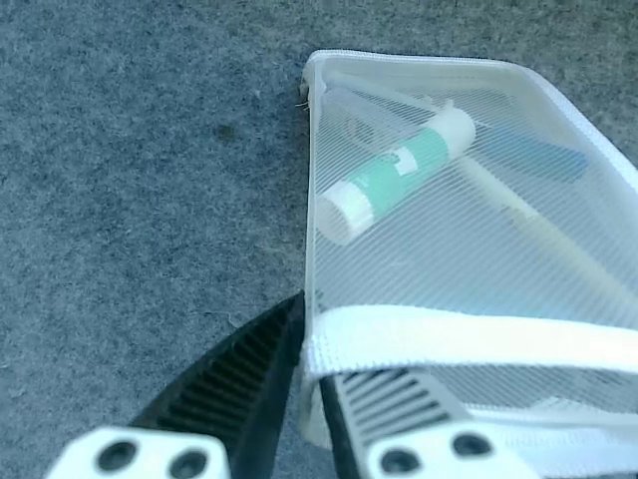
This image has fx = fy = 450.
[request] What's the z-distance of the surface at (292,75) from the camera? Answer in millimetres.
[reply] 264
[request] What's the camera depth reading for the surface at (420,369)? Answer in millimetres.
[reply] 90
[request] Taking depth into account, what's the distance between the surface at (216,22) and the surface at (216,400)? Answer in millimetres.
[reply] 247
